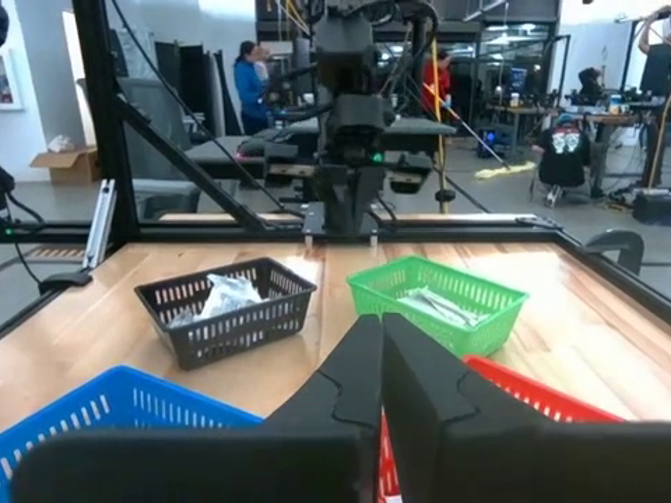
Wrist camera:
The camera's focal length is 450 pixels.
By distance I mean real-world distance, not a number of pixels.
How far is it from the spot at 611,294 over to the spot at 87,306?
Answer:
65.3 centimetres
So how far away from us is the spot at 464,151 in this picture?
Answer:
461.8 centimetres
What's the as-the-crow-flies distance from the spot at 548,80 to the spot at 464,151?
Answer:
100.3 centimetres
What's the distance from my viewpoint to the spot at 243,373?
Answer:
41.6 centimetres
